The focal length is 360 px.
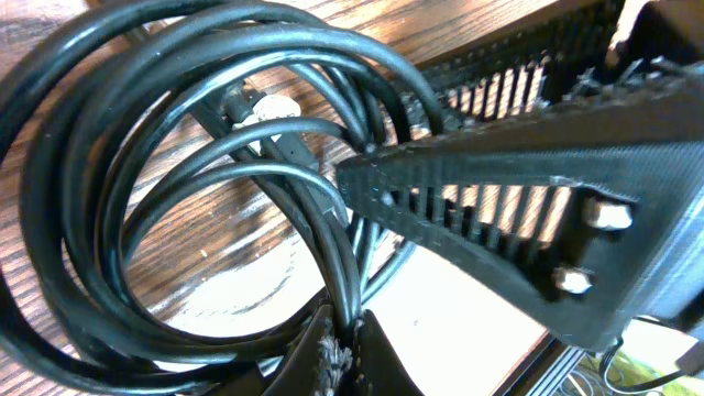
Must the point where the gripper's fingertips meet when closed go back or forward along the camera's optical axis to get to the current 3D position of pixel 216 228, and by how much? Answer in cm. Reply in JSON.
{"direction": "forward", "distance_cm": 2.6}

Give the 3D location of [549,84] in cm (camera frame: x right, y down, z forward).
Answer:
(6.9, -4.0, 12.4)

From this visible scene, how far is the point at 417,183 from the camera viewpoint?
90mm

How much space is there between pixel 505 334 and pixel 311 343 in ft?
0.887

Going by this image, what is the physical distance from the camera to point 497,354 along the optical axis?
0.296 m

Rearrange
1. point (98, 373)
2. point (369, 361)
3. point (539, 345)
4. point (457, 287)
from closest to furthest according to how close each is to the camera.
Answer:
point (369, 361)
point (98, 373)
point (457, 287)
point (539, 345)

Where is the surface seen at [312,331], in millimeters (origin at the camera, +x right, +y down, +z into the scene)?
(-9, 28, 76)

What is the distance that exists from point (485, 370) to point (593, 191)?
0.891 ft

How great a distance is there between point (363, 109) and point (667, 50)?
0.261ft

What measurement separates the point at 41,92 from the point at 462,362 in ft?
0.915

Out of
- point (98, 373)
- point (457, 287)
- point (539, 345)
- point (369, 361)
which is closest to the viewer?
point (369, 361)

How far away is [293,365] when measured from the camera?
6.3 centimetres

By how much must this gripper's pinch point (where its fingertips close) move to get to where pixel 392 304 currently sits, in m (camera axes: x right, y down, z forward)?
(0.022, 0.022, 0.095)

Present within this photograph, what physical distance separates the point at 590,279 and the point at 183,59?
10.1cm

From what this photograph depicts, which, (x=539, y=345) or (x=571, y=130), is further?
(x=539, y=345)

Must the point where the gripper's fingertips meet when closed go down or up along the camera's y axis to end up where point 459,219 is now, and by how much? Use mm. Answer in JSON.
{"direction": "up", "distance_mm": 28}

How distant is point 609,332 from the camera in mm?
81

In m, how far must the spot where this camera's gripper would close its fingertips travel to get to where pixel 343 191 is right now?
0.037

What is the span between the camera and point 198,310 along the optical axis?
12.8cm

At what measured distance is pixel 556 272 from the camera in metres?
0.088

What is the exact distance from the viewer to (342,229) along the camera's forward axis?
0.336 ft

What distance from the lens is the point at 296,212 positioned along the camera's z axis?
0.100 metres

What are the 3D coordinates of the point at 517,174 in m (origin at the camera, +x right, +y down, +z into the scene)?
(0.034, -0.005, 0.073)

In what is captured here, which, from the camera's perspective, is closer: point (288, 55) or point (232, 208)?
point (288, 55)

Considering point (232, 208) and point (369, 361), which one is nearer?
point (369, 361)

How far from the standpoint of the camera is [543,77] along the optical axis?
0.404 ft

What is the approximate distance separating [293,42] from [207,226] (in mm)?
69
